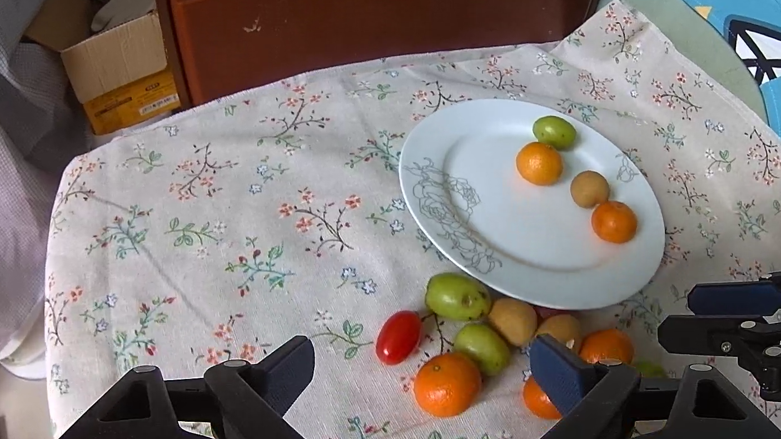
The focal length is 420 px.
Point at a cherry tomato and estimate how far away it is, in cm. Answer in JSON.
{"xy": [399, 335], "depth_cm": 21.1}
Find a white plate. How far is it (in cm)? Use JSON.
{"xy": [516, 235], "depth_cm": 27.1}
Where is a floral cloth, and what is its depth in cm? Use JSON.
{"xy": [242, 225], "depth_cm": 25.7}
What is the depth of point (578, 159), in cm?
33.2
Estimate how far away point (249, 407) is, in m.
0.077
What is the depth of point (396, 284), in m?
0.244
